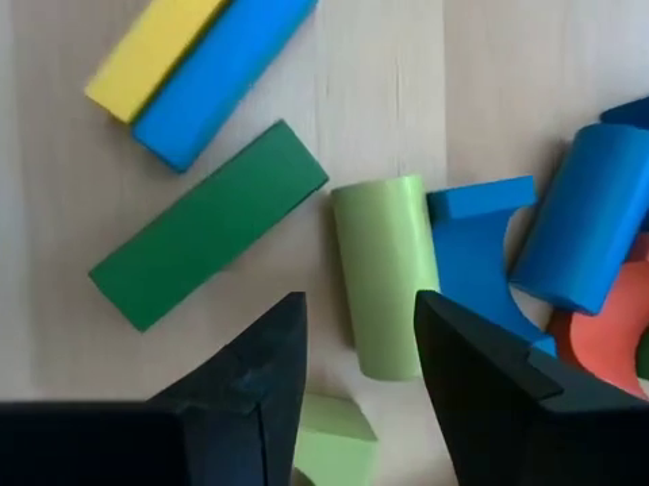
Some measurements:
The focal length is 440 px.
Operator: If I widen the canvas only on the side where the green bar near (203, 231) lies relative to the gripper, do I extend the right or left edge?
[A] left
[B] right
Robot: A
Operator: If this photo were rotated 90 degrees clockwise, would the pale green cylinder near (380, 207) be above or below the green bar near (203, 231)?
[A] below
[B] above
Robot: A
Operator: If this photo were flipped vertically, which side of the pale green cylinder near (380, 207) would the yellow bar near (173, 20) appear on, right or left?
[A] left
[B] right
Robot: A
